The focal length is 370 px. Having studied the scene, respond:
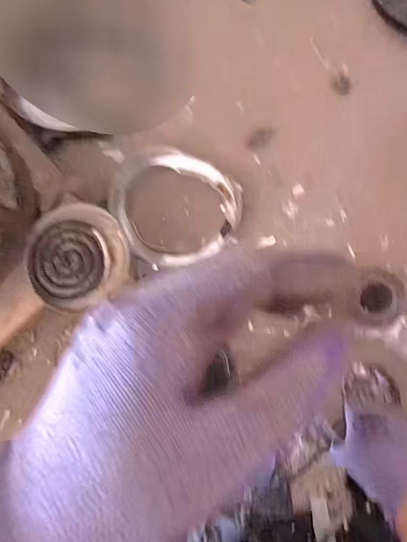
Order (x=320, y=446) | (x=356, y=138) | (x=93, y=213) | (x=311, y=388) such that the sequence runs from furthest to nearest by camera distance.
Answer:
(x=356, y=138), (x=320, y=446), (x=93, y=213), (x=311, y=388)

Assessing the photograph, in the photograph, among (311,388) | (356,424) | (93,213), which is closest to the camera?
(311,388)

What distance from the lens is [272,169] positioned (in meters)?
0.622

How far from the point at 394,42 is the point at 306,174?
0.261m

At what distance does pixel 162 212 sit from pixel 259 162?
0.613ft

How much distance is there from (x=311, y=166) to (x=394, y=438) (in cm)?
42.7

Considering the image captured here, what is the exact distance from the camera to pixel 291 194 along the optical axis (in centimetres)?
62.1

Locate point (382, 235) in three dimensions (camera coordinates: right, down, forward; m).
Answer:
(0.295, -0.060, 0.600)

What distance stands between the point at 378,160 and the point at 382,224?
115mm

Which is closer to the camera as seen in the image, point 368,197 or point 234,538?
point 234,538

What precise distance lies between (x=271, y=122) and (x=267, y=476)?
57.1 centimetres

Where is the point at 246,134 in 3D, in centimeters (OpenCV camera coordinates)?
(7.5, -23.8, 63.8)

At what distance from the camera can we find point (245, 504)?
22.39 inches

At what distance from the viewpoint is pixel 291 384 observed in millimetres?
109

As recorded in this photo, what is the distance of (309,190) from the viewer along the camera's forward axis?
623 millimetres

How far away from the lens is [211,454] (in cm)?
10.3

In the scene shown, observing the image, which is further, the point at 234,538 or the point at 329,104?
the point at 329,104

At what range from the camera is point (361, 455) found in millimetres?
433

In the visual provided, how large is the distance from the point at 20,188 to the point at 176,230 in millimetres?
245

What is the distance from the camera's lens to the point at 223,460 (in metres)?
0.103

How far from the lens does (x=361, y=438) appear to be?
0.434 metres

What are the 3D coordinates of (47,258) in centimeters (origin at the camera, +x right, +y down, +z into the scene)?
(-21.4, -1.8, 51.5)

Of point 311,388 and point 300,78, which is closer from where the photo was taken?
point 311,388
